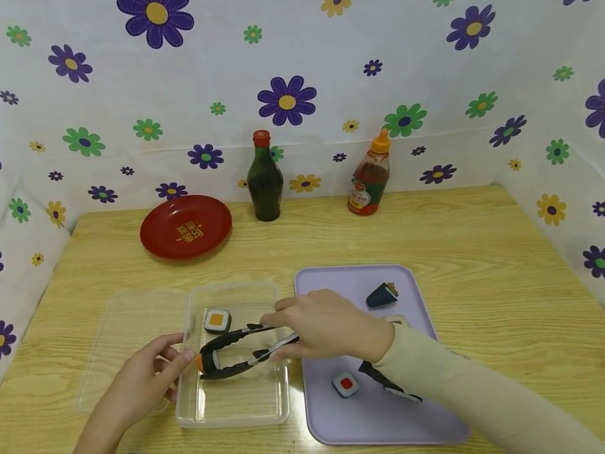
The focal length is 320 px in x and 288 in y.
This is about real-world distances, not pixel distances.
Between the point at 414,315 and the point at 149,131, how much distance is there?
58.8 centimetres

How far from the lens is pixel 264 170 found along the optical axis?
2.007 feet

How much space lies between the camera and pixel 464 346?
543 mm

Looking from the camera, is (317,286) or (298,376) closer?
(298,376)

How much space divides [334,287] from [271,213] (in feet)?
0.722

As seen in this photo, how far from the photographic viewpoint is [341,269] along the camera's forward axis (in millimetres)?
638

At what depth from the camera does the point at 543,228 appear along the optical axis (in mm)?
694

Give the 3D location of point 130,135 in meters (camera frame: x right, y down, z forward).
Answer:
(-0.321, -0.191, 0.567)

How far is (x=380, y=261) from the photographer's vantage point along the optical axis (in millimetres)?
653

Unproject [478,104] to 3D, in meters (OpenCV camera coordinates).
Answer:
(0.294, -0.231, 0.596)

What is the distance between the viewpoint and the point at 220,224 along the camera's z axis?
0.681 meters

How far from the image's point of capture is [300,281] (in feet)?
2.004

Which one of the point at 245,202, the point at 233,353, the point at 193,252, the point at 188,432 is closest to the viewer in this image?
the point at 188,432

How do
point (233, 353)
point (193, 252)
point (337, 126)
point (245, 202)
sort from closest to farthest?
point (233, 353)
point (337, 126)
point (193, 252)
point (245, 202)

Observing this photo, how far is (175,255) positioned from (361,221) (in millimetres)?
406

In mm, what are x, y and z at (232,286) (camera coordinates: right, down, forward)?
(-131, 123, 589)

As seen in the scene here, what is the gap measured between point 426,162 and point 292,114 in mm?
313

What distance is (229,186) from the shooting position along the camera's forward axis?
71.4cm

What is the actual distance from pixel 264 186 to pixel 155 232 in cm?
27.1

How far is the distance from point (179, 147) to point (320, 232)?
345 millimetres

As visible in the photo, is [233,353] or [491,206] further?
[491,206]

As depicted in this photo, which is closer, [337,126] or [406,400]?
[406,400]

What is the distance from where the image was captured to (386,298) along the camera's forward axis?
571 mm
